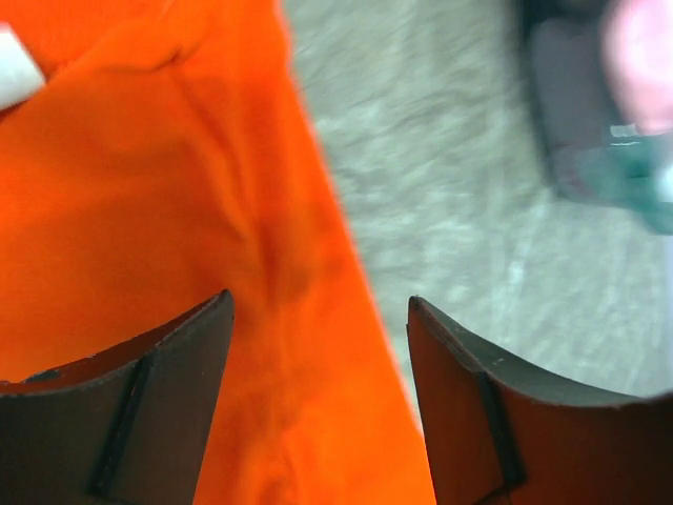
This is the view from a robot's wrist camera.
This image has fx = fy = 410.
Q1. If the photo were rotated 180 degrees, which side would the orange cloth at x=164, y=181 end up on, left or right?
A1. right

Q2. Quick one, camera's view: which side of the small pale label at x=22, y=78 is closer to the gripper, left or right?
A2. right

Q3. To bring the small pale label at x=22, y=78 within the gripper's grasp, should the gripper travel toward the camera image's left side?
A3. yes

